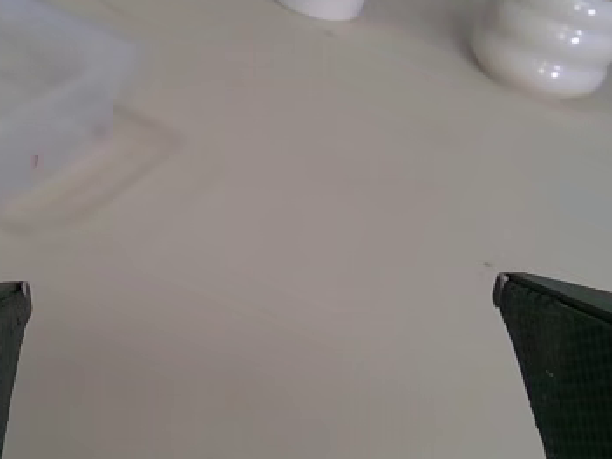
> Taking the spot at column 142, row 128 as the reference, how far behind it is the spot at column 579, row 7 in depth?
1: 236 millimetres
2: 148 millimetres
2
